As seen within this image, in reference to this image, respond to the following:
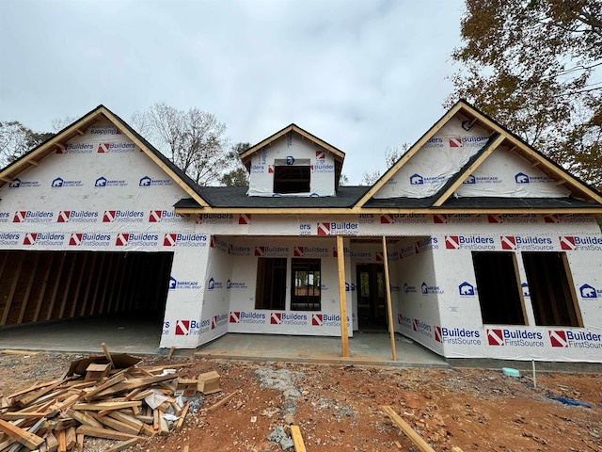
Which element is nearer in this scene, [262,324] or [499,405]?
[499,405]

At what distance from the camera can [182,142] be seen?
20.4m

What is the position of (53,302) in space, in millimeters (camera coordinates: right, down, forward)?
(-8884, 2748, 8453)

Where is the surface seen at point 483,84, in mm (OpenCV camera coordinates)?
(9020, -7016, 11688)

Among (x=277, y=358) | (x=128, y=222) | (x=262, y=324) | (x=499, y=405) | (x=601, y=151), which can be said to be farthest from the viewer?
(x=601, y=151)

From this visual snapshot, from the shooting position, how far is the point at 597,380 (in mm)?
4816

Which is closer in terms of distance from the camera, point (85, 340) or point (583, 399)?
point (583, 399)

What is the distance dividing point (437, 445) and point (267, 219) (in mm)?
5287

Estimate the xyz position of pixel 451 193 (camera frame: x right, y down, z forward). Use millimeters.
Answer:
(3770, -815, 5926)

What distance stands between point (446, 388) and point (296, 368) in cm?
287

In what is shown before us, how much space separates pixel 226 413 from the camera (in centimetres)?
343

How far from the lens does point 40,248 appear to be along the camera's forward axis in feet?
21.5

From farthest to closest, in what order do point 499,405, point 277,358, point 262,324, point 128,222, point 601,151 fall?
point 601,151 → point 262,324 → point 128,222 → point 277,358 → point 499,405

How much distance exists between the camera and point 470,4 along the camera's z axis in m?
10.5

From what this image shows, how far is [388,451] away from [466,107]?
8.17m

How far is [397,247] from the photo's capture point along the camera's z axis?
8430mm

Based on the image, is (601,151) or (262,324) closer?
(262,324)

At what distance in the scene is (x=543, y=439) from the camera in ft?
9.87

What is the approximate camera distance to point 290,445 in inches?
110

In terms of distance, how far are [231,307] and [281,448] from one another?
17.9 ft

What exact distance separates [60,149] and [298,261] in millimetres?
8163

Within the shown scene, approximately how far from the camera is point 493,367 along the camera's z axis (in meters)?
5.30

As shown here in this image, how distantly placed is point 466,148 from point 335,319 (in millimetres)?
6560
